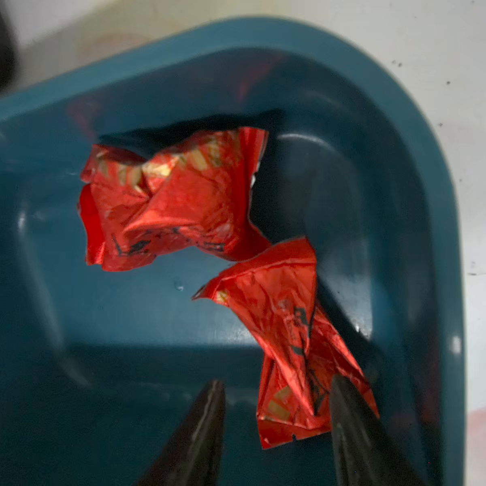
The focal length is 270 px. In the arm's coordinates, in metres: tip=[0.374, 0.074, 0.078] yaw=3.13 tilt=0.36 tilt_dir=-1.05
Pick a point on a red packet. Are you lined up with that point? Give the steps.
Red packet: at (161, 205)
Spot straight below the gripper: (285, 357)
Gap right in the picture ≈ -0.046 m
Gap up in the picture ≈ 0.060 m
Picture right, in the arm's axes = (cos(yaw), sin(yaw)) = (cos(3.13), sin(3.13)) = (-1.000, 0.012)
Picture up, in the arm's axes = (-sin(yaw), cos(yaw)) = (-0.012, -1.000)
Move = gap right * picture right + gap up * picture up = -0.046 * (-1.000, 0.012) + 0.060 * (-0.012, -1.000) = (0.045, -0.061) m
Goal = tip + move = (0.374, 0.074) + (0.045, -0.061) = (0.419, 0.013) m
Length of the move = sqrt(0.045^2 + (-0.061)^2) = 0.076 m
Lined up (within 0.02 m)? 0.076 >= 0.02, so no
